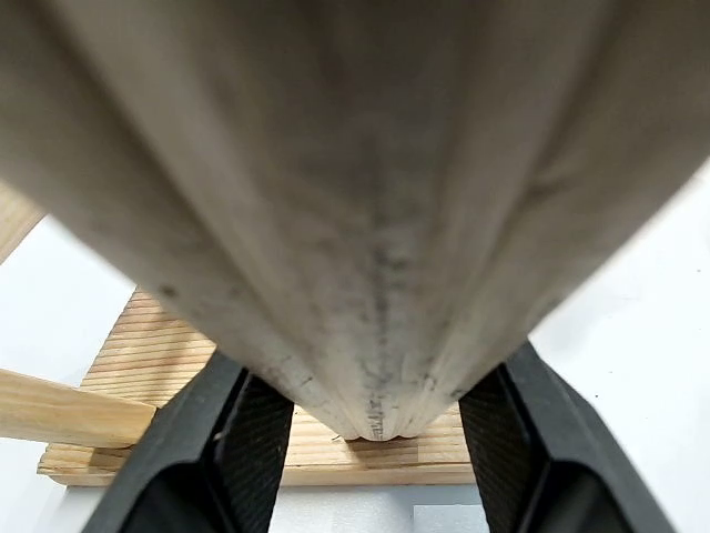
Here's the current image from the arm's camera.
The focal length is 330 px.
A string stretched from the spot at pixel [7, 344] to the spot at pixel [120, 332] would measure 14.7 cm.
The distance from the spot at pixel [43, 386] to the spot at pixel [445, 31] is 17.1 cm.
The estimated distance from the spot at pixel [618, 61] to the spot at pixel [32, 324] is 39.2 cm.
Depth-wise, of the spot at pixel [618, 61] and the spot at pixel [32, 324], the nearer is the spot at pixel [618, 61].
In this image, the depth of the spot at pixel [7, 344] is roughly 26.8 cm.
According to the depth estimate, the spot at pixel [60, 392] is 13.0 cm from the camera.
